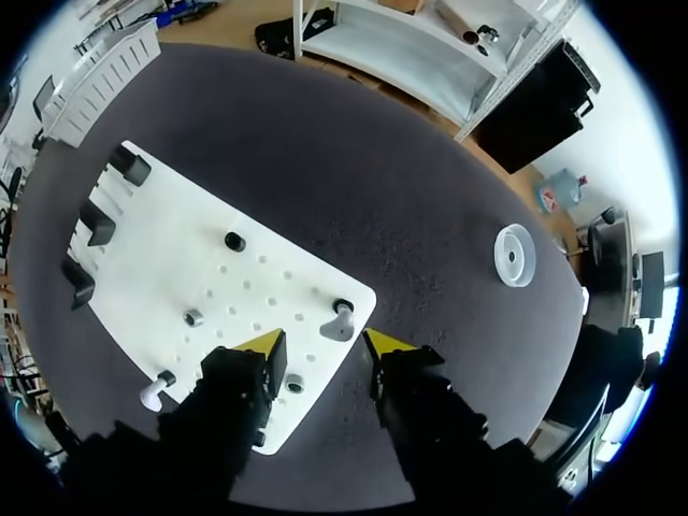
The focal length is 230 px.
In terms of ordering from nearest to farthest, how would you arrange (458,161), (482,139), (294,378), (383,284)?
(294,378), (383,284), (458,161), (482,139)

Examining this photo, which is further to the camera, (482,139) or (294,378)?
(482,139)

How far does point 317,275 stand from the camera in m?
0.15

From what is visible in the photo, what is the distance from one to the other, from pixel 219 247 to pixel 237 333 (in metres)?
0.06

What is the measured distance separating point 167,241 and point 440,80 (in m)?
1.56

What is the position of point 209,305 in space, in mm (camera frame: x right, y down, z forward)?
(-83, 38, 137)

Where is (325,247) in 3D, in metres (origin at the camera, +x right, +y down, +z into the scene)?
(-0.004, -0.002, 0.156)

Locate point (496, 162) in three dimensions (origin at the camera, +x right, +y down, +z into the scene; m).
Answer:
(1.075, -0.575, 1.110)

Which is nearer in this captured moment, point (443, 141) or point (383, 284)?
point (383, 284)

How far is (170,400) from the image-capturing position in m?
0.12

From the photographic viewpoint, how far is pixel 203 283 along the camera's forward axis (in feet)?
0.46

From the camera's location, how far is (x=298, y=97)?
17.6cm

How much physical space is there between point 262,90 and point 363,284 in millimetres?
201

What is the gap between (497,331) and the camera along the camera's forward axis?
160mm

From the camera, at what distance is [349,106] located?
0.18 m

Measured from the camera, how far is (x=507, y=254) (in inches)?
6.73

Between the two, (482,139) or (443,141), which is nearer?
(443,141)

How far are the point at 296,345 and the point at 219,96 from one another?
0.24 meters

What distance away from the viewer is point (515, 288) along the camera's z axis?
169mm

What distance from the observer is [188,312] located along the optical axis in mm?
124

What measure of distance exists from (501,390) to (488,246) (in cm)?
15.5

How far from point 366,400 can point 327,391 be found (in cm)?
3.1

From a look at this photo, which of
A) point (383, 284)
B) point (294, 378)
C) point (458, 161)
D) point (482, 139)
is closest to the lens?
point (294, 378)
